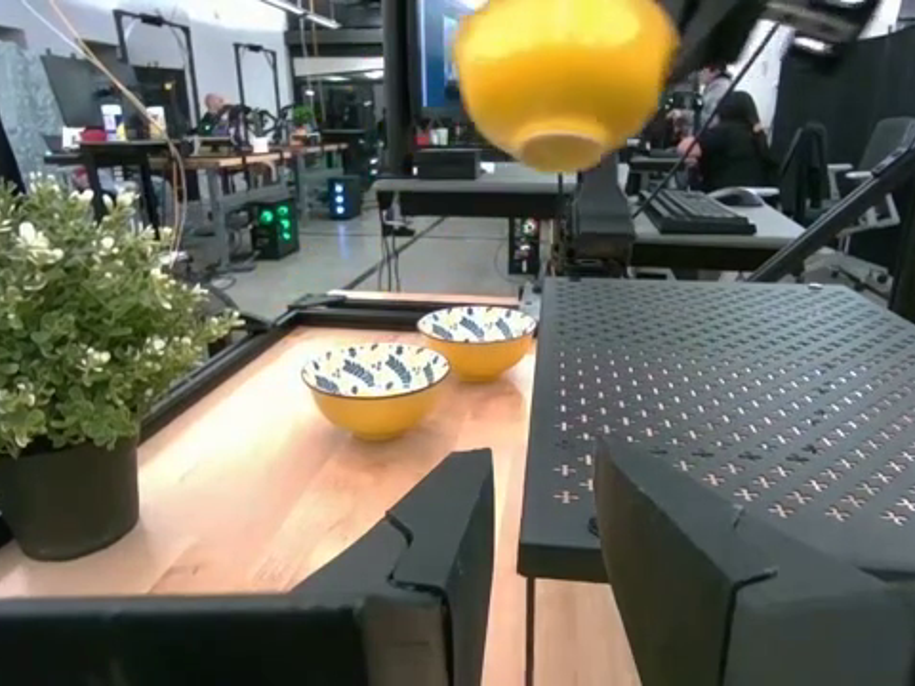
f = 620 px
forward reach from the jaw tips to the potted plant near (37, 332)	0.178 meters.
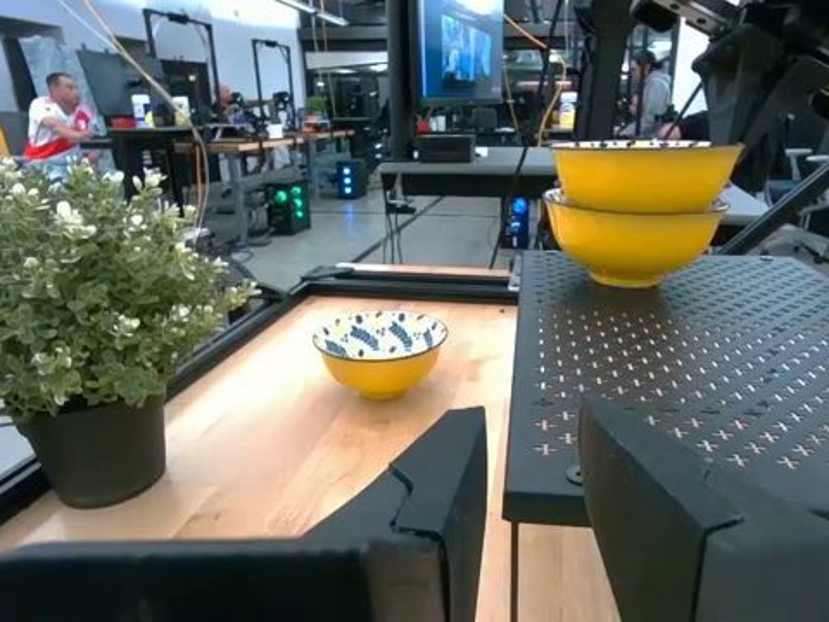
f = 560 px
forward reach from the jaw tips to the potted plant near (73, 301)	0.177 meters.
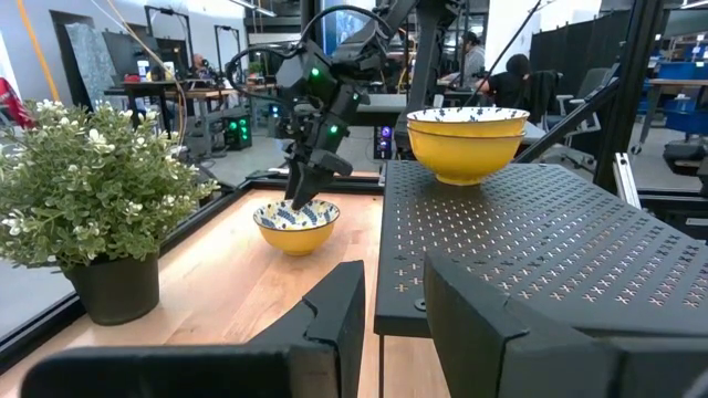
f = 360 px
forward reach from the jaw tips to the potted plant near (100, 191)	0.180 meters.
